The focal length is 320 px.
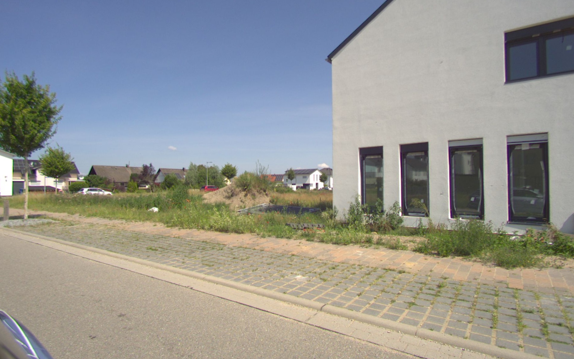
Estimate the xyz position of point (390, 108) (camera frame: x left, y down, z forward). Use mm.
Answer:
(-3398, -2271, 10556)

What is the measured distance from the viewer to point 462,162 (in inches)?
377

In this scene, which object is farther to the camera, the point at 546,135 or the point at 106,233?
the point at 106,233

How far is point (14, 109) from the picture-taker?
36.9 feet

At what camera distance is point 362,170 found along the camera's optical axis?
37.0ft

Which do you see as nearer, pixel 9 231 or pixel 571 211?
pixel 571 211

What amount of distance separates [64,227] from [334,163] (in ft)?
31.6

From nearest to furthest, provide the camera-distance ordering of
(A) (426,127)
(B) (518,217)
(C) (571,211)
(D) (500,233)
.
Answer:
1. (D) (500,233)
2. (C) (571,211)
3. (B) (518,217)
4. (A) (426,127)

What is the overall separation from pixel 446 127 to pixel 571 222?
12.2 ft

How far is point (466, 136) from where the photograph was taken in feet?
30.5

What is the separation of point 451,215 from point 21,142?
50.0 feet

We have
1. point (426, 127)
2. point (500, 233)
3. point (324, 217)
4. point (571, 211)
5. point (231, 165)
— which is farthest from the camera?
point (231, 165)

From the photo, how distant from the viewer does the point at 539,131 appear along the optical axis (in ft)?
27.5

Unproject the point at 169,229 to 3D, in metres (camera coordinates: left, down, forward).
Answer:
(3.67, 1.51, 9.79)

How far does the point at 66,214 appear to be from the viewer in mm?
15864

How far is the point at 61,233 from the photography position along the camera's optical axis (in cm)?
911

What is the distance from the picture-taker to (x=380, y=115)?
35.2ft

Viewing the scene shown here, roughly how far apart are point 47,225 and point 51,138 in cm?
352

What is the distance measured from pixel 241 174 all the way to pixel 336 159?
7570 mm

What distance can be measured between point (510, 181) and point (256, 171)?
11687 millimetres

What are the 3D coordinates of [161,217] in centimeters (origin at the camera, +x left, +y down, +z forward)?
(500, 146, 1251)

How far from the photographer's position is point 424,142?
10058mm
